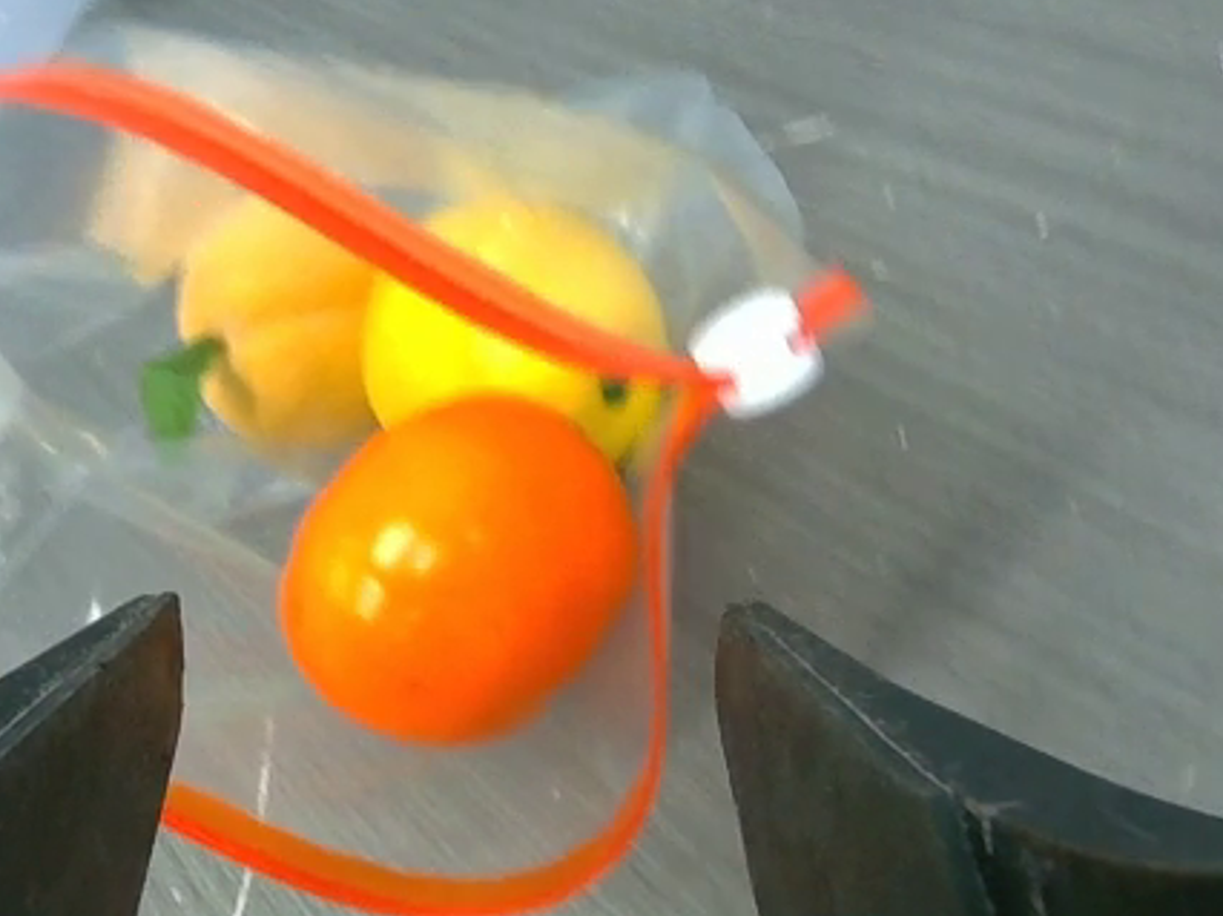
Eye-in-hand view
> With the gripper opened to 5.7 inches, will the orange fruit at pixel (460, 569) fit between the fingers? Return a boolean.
True
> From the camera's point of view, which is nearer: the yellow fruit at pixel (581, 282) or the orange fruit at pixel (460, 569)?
The nearer one is the orange fruit.
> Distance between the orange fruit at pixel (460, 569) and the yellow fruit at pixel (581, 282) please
Estimated: 4.0 inches.
